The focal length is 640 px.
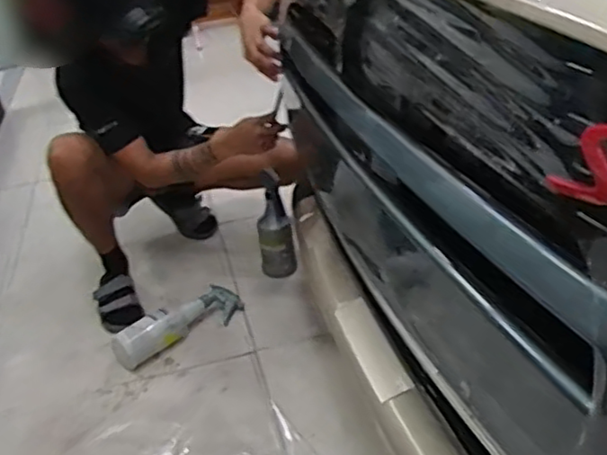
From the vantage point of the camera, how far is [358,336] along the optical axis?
1017 millimetres

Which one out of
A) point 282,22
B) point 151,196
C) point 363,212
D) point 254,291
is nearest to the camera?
point 282,22

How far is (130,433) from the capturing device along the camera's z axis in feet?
4.139

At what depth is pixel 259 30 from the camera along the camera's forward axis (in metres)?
1.138

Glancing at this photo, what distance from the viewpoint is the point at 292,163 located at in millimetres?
1329

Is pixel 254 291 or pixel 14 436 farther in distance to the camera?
pixel 254 291

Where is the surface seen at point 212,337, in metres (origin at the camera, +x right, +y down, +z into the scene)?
(-0.204, 0.247, 1.435)

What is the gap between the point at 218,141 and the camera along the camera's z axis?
1.337 meters

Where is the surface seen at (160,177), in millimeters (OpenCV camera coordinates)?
(-315, -110, 1403)

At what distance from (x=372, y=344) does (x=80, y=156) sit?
706mm

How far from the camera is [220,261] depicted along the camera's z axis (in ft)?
5.646

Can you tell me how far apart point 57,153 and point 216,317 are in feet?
1.677

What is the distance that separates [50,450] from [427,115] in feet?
3.453

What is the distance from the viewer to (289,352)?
1.348 meters

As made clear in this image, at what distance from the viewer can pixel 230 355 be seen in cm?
138.1

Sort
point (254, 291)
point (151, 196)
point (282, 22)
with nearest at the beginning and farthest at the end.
point (282, 22) < point (254, 291) < point (151, 196)

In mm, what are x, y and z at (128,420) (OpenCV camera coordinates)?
(-355, 390, 1285)

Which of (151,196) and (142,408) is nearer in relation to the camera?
(142,408)

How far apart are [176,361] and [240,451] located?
0.284 m

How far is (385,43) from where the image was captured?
0.670 m

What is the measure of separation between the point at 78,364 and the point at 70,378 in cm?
3.6

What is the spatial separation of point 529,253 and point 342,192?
1.972 feet

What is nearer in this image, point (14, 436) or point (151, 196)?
point (14, 436)
